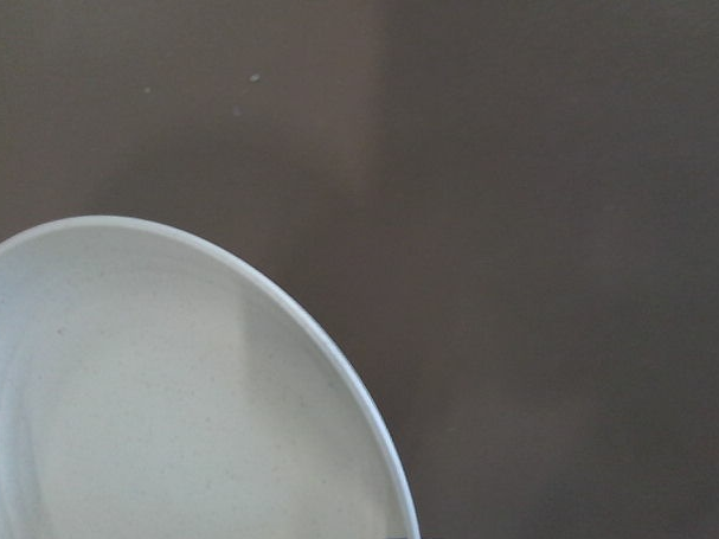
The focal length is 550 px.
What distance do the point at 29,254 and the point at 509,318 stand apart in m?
0.175

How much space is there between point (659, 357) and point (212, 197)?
7.41 inches

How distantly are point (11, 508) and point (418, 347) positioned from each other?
6.85 inches

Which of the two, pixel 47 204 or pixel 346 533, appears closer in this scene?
pixel 346 533

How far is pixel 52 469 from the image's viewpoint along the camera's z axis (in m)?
0.213

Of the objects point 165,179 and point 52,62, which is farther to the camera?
point 52,62

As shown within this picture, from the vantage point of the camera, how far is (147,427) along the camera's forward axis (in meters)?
0.198

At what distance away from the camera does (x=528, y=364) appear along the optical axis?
197 mm

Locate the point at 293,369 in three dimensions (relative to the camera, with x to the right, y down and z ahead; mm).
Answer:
(-22, 34, 184)

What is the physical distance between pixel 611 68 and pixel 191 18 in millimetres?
178

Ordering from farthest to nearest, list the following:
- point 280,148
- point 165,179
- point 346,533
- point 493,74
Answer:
point 165,179 → point 280,148 → point 493,74 → point 346,533

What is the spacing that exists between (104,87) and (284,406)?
187 millimetres

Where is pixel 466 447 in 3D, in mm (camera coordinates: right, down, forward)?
(40, 67, 207)

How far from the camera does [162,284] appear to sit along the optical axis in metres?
0.195

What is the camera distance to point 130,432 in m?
0.201

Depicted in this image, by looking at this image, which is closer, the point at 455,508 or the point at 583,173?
the point at 583,173

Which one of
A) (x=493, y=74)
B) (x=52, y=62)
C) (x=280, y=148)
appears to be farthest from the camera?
(x=52, y=62)

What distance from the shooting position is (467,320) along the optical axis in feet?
0.674

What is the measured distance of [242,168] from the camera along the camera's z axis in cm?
24.0

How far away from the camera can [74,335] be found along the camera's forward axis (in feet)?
0.670

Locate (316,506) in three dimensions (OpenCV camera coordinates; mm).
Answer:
(-14, 78, 180)

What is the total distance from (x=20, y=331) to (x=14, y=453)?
0.167 feet

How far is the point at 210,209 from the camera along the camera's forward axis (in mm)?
247
